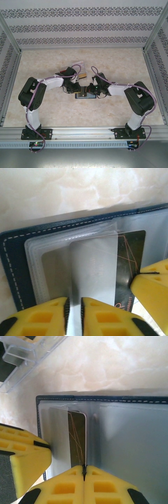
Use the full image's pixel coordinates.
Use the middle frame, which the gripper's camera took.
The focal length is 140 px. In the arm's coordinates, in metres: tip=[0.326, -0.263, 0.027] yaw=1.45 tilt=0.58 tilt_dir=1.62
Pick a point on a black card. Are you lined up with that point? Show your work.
Black card: at (130, 252)
Spot straight below the gripper: (73, 302)
Offset right in the picture ≈ 0.043 m
Offset up in the picture ≈ 0.030 m
Picture right, in the arm's axes = (cos(yaw), sin(yaw)) = (cos(1.45), sin(1.45)) = (0.121, 0.993)
Picture up, in the arm's axes = (-sin(yaw), cos(yaw)) = (-0.993, 0.121)
Move = offset right × picture right + offset up × picture up = 0.043 × (0.121, 0.993) + 0.030 × (-0.993, 0.121) = (-0.025, 0.046) m
Goal = tip + move = (0.326, -0.263) + (-0.025, 0.046) = (0.301, -0.217) m
Distance to move = √((-0.025)² + 0.046²) = 0.052 m
Lined up (within 0.02 m)? 0.052 ≥ 0.02, so no
